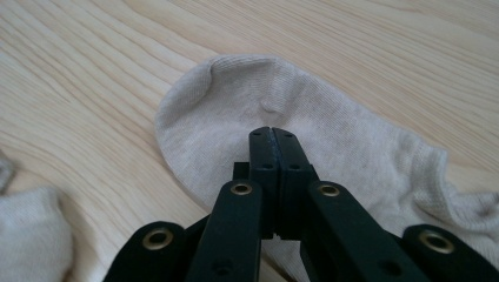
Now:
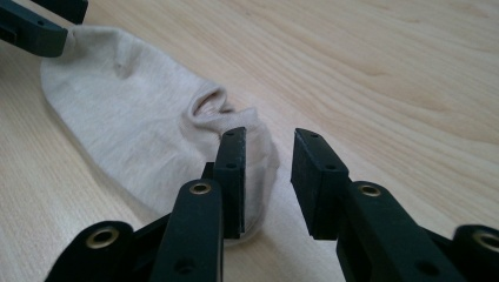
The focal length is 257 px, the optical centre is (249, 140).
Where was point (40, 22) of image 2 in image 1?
moved
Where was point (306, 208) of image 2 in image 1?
on the gripper
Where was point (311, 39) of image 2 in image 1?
[177, 20]
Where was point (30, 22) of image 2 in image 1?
moved
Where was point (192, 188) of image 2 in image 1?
on the gripper
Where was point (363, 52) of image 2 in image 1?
[252, 32]
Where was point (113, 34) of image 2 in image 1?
moved
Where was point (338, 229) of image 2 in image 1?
on the gripper
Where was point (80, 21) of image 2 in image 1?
moved
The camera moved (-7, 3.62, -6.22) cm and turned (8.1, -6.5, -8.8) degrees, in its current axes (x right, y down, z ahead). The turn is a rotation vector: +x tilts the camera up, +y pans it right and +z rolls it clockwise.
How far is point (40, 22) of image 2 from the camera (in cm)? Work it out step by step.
Same point in image 1: it moved, so can't triangulate
Depth by eye ~ 14.0 cm
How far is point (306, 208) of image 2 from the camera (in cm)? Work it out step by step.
Same point in image 1: it moves with the camera, so can't triangulate
Depth by eye ~ 8.3 cm
